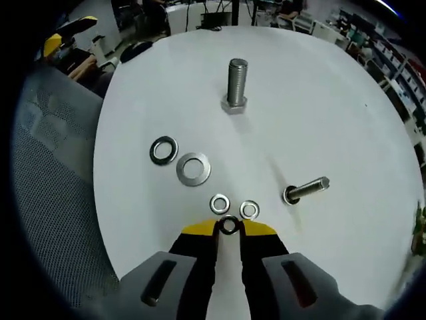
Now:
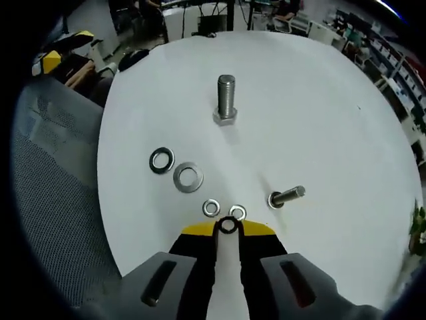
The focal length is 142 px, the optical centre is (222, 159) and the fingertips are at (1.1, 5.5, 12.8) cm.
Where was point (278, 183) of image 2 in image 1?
[292, 177]
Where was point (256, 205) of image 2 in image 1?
[270, 200]
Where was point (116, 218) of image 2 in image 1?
[112, 213]
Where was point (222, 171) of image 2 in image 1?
[232, 163]
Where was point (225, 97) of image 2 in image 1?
[236, 82]
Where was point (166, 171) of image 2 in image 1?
[168, 162]
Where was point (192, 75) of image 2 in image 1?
[197, 65]
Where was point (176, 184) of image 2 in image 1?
[180, 176]
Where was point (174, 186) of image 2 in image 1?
[177, 179]
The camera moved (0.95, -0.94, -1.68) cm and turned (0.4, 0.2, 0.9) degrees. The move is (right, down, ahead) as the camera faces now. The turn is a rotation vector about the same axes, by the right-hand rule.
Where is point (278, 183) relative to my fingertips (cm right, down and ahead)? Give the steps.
In image 1: (292, 177)
Lens distortion: too large to triangulate
Estimated depth ≈ 15.6 cm
Right of the camera ≈ 6.5 cm
Down from the camera ≈ 2.9 cm
From the fingertips = (right, down, depth) - fingertips = (6.5, 2.9, 15.6) - (1.1, 5.5, 12.8) = (5.4, -2.6, 2.8) cm
Between the fingers? no
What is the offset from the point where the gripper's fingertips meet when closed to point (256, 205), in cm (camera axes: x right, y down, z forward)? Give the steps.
In image 1: (270, 200)
Lens distortion: too large to triangulate
Estimated depth ≈ 14.8 cm
Right of the camera ≈ 3.8 cm
Down from the camera ≈ 5.1 cm
From the fingertips = (right, down, depth) - fingertips = (3.8, 5.1, 14.8) - (1.1, 5.5, 12.8) = (2.7, -0.4, 2.0) cm
Between the fingers? no
